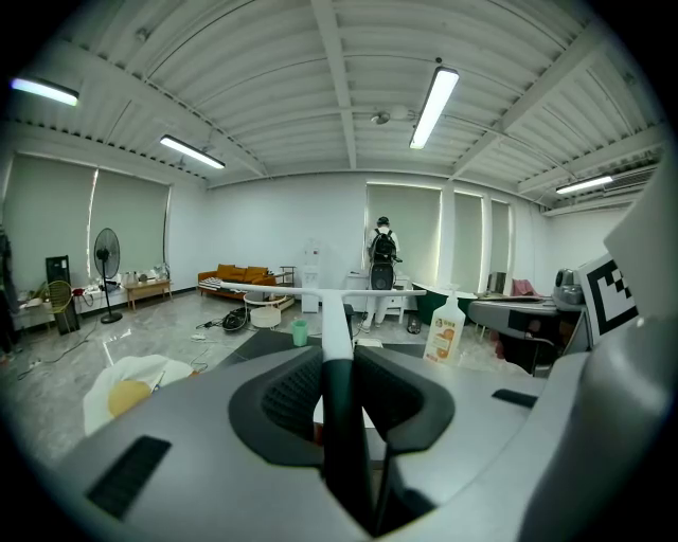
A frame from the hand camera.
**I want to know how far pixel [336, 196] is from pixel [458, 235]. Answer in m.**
2.840

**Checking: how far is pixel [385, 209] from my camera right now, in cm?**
325.2

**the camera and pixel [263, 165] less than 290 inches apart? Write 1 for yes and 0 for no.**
1

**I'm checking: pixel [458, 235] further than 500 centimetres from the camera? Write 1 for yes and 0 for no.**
0

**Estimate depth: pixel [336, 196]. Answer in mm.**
3299

